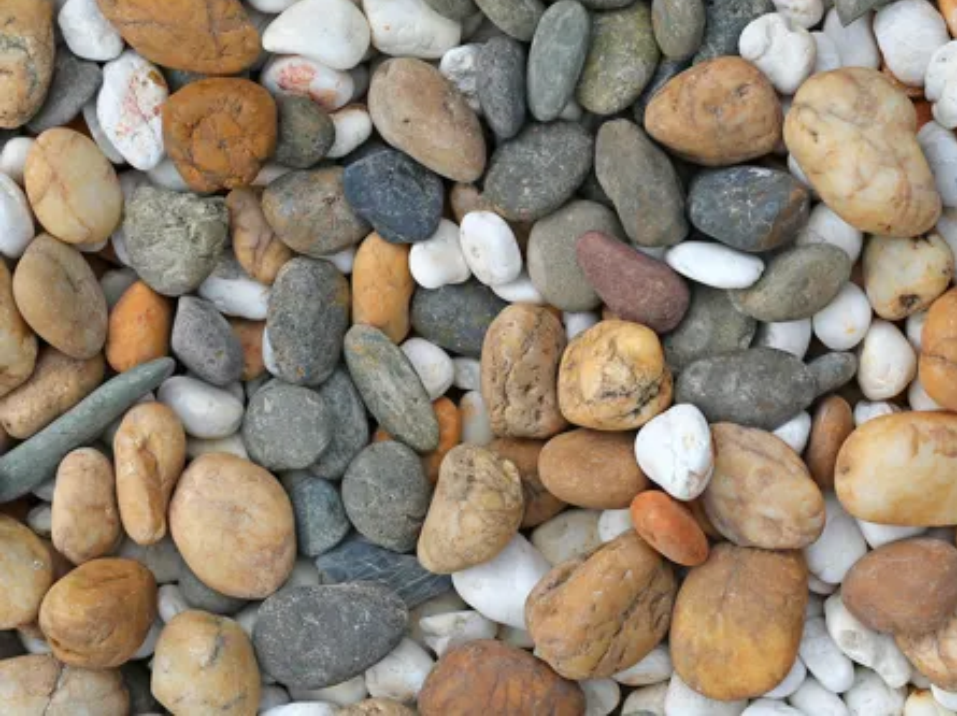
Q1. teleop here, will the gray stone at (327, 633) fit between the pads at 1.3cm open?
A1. no

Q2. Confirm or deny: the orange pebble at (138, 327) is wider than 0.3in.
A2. yes

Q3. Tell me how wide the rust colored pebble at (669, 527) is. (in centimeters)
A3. Just about 1.6cm.

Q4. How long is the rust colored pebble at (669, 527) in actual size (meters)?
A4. My estimate is 0.028m.

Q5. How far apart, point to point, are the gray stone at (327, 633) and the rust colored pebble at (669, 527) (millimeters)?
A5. approx 108mm

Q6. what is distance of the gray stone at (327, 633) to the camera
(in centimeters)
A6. Roughly 65.2cm from the viewpoint.

